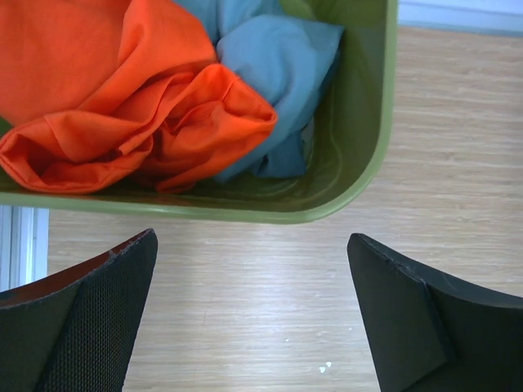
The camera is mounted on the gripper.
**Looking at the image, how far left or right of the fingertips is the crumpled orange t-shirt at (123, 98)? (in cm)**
11 centimeters left

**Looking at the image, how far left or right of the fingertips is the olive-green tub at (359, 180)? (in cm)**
7 centimeters right

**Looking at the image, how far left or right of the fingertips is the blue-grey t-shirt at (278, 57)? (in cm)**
2 centimeters right

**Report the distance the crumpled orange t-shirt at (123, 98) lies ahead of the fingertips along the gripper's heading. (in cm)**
15 centimeters

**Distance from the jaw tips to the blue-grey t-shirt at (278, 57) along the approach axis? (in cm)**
19 centimeters

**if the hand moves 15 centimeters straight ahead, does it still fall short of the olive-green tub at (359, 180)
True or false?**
false

